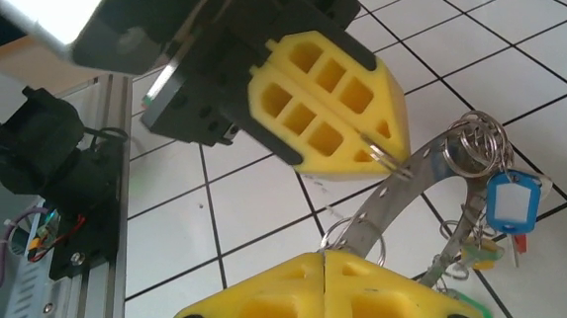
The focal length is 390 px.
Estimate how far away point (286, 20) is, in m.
0.140
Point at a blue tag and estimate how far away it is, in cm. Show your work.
Position in the image: (513, 199)
Opposite edges: (487, 201), (539, 202)
Span in pixels = √((539 − 487)² + (202 − 201)²) = 52 px
Real span ≈ 1.9 cm
Depth = focal length × real span / span in pixels = 390 × 1.9 / 52 = 14.2 cm
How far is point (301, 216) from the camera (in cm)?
38.2
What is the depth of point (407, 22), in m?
0.565
